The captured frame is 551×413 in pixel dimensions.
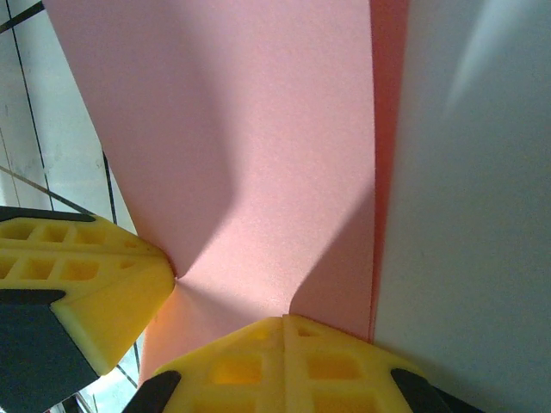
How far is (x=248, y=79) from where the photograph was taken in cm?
8.0

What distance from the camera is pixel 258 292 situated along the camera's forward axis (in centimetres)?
9.7

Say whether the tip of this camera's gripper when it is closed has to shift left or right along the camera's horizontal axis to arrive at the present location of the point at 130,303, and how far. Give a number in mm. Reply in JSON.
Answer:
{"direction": "left", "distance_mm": 51}

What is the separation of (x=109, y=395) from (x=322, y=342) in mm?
238

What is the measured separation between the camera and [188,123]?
3.96 inches

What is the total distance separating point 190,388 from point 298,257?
37mm

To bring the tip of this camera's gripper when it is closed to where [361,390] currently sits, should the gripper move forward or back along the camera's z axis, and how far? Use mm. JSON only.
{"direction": "back", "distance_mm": 35}

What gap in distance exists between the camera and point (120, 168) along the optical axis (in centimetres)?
13.9

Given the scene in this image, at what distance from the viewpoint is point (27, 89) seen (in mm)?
204

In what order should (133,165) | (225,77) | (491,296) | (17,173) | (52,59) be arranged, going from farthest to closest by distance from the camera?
(17,173) → (52,59) → (133,165) → (225,77) → (491,296)

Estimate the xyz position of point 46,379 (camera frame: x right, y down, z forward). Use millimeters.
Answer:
(-72, 53, 106)

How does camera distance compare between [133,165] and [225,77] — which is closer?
[225,77]

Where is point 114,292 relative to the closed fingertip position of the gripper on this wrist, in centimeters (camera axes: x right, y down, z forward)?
(-5.3, -0.8, 1.5)

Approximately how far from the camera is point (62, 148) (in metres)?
0.186

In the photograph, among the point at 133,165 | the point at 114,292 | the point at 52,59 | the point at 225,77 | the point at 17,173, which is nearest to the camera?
the point at 225,77

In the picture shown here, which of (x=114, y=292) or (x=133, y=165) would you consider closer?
(x=114, y=292)

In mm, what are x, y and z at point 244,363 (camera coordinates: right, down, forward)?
(-7, 32, 71)

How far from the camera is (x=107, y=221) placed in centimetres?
13.6

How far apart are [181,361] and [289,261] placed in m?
0.034

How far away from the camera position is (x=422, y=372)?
0.069 meters

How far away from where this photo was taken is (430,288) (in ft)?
0.211

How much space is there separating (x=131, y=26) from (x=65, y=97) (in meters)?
0.081

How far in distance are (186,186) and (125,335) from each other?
55mm

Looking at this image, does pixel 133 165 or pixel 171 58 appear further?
pixel 133 165

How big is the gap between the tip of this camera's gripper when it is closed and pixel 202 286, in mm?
37

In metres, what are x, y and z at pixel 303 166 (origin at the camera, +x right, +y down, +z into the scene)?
(0.006, -0.010, 0.075)

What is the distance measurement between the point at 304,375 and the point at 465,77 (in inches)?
2.26
